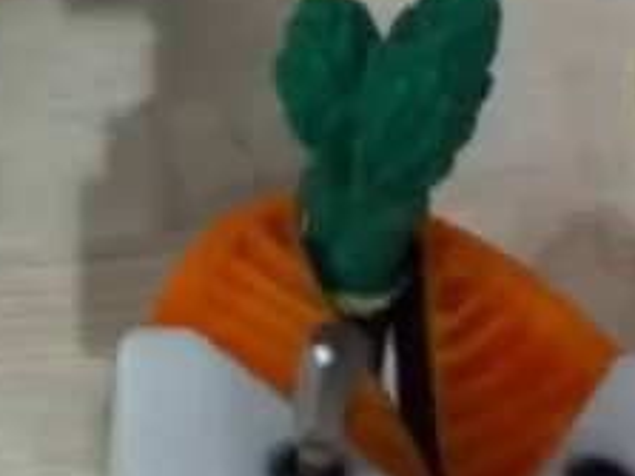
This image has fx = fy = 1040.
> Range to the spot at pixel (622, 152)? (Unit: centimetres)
Roughly 42.6 centimetres from the viewpoint.
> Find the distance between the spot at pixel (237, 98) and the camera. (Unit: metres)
I'd estimate 0.394 metres.
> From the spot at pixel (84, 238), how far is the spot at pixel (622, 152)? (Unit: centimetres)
approx 20.5 centimetres
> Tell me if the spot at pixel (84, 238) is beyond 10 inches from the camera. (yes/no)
Yes
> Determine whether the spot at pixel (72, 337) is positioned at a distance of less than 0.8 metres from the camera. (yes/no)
Yes
